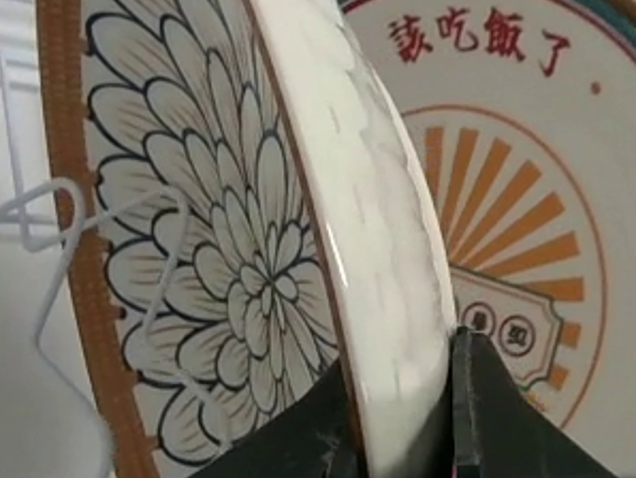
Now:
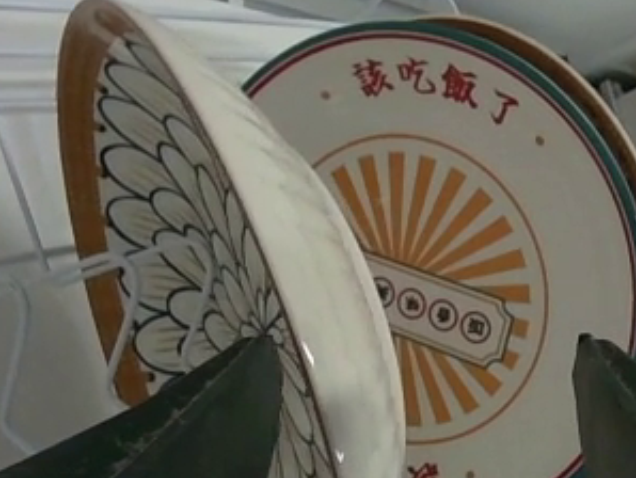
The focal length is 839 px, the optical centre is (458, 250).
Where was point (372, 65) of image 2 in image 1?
[409, 21]
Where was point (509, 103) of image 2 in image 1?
[560, 46]
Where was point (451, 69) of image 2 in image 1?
[494, 14]
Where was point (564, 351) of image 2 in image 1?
[627, 363]
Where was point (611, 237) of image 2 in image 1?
out of view
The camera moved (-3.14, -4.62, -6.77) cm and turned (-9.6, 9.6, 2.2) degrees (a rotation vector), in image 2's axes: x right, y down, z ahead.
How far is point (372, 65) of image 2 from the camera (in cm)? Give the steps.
Match in image 1: (409, 21)
Lens distortion: small
With the camera's turn undone = (409, 21) rotated by (9.6, -9.6, -2.2) degrees = (244, -142)
Parallax in y = -142 - 65 = -207 px
Pixels from centre = -142 - 250 = -392 px
Depth = (focal length · move down - pixels from centre · move ahead) / parallax = (839 · (-4.62) - (-392) · (-6.77)) / (-207) = (-3876.18 - 2653.84) / (-207) = -6530.02 / (-207) = 31.5 cm
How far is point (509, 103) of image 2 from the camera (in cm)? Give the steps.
Match in image 1: (560, 46)
Lens distortion: small
With the camera's turn undone = (560, 46) rotated by (9.6, -9.6, -2.2) degrees = (409, -111)
Parallax in y = -111 - 103 = -214 px
Pixels from centre = -111 - 250 = -361 px
Depth = (focal length · move down - pixels from centre · move ahead) / parallax = (839 · (-4.62) - (-361) · (-6.77)) / (-214) = (-3876.18 - 2443.97) / (-214) = -6320.15 / (-214) = 29.5 cm
